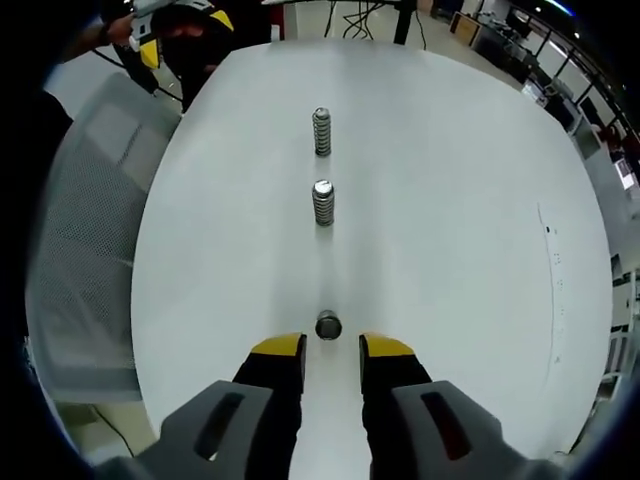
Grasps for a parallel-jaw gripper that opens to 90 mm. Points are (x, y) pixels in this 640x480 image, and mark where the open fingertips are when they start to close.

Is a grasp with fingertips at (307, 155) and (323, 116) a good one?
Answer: Yes

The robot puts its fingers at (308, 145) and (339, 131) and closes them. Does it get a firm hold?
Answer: Yes

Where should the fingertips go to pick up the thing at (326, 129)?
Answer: [[293, 132], [351, 139]]

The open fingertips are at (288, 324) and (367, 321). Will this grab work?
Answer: Yes

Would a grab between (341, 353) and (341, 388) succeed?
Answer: No

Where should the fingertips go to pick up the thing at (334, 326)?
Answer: [[300, 323], [354, 322]]

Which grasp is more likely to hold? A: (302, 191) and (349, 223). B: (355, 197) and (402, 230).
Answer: A

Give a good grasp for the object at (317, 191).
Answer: [[310, 217], [335, 196]]

